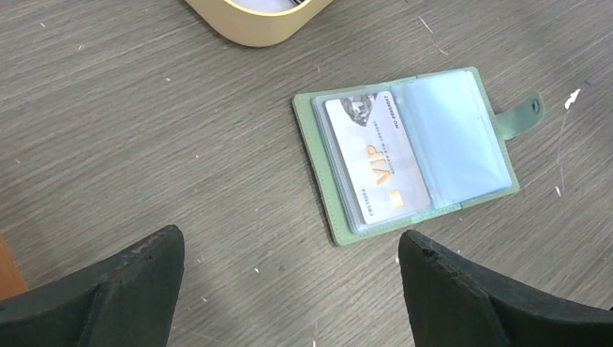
Between the spot at pixel 421,76 and the spot at pixel 309,199, the one more in the foreground is the spot at pixel 309,199.
The segment joining the pale VIP card at pixel 373,160 and the spot at pixel 165,52 has a length of 0.15 m.
The spot at pixel 139,174 is at a depth of 0.24 m.
The camera is separated from the pale VIP card at pixel 373,160 by 0.27 m.
Straight-line distance, the spot at pixel 262,228 to the spot at pixel 139,174: 0.08 m.
Between the spot at pixel 177,141 and the spot at pixel 346,71, the more distant from the lens is the spot at pixel 346,71.
The straight-line distance between the spot at pixel 177,141 and the spot at pixel 346,71 is 0.13 m.
The spot at pixel 262,228 appears at a camera distance of 0.25 m.
